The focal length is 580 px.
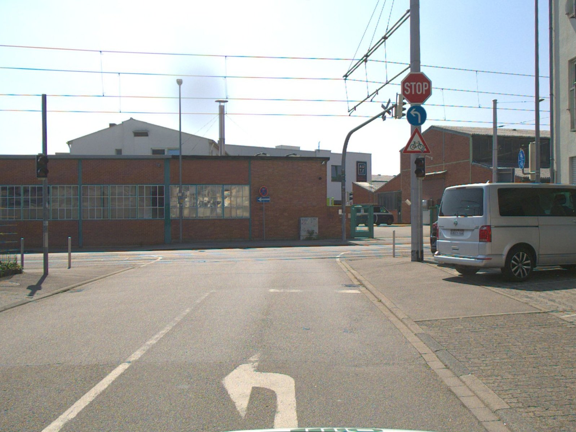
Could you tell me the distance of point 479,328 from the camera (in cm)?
761

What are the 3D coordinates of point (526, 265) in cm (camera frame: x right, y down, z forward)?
(482, 94, 1160)

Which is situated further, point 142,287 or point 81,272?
point 81,272

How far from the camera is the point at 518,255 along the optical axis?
37.9 feet

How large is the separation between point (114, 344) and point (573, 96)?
12625 mm

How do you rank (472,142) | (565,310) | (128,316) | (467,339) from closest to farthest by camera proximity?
(467,339) < (565,310) < (128,316) < (472,142)

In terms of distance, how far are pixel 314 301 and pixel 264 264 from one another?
8172 millimetres

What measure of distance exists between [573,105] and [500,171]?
2757 centimetres

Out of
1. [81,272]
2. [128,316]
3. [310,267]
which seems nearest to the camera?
[128,316]

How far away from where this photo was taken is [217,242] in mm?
35409

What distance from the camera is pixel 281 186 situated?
37.0 meters

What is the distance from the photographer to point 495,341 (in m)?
6.77

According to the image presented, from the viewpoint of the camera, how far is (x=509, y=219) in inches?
453

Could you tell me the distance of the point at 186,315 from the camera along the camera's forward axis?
351 inches

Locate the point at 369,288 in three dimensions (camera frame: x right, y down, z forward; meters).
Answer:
(1.74, 1.48, 12.40)

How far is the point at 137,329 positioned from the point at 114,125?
50.8m

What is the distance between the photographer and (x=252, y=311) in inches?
365

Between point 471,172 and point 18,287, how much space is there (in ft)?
136

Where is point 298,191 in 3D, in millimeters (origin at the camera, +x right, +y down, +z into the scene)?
(669, -1491, 37266)

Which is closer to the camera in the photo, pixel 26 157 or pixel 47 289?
pixel 47 289

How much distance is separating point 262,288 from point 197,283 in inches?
73.2

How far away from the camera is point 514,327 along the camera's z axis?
751cm
